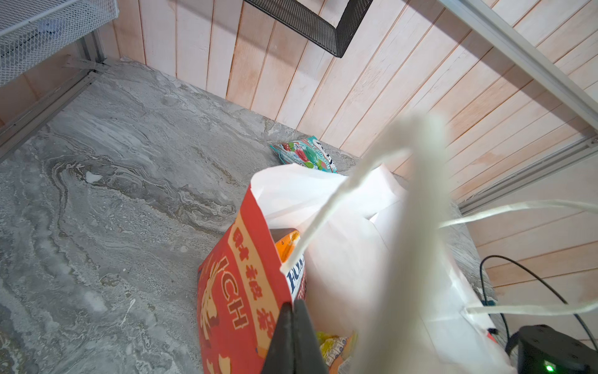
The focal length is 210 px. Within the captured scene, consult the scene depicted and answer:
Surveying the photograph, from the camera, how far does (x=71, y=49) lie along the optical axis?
42.7 cm

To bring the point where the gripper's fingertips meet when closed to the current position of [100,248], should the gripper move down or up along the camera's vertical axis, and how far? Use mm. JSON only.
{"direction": "down", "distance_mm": 22}

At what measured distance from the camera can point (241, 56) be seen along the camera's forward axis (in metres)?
0.473

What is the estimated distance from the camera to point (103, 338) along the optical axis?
254 mm

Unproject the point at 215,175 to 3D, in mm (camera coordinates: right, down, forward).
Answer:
(-158, -32, 424)

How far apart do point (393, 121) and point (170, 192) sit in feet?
1.823

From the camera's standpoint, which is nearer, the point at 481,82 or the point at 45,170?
the point at 45,170

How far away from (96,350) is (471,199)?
1047 mm

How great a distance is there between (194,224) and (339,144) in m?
0.457

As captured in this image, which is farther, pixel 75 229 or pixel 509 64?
pixel 509 64

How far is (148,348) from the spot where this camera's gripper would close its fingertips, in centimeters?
28.4

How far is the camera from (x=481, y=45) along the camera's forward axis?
0.432 meters

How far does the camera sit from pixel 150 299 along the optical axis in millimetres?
290

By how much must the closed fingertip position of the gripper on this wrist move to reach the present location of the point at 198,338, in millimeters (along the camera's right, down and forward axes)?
(-130, 138, 195)

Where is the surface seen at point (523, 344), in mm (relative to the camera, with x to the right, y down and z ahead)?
(274, 168, 247)

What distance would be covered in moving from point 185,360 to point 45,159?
352 mm

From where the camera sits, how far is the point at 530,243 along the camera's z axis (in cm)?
62.2

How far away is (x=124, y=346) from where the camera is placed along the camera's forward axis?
0.258 meters

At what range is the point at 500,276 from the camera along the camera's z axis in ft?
2.187

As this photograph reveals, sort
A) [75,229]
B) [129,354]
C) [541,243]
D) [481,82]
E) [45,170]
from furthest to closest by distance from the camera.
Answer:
[541,243] > [481,82] > [45,170] > [75,229] > [129,354]

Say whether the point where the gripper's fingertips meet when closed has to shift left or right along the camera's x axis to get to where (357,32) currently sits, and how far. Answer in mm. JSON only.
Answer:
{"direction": "right", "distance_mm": 133}

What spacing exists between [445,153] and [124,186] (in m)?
0.797

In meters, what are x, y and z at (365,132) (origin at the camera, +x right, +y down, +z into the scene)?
(0.208, -0.162, 0.602)

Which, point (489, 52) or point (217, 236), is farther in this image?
point (489, 52)

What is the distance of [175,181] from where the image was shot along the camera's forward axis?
1.268ft

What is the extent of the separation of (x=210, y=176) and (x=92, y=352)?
0.280m

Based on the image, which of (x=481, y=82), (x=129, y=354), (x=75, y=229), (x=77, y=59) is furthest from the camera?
(x=481, y=82)
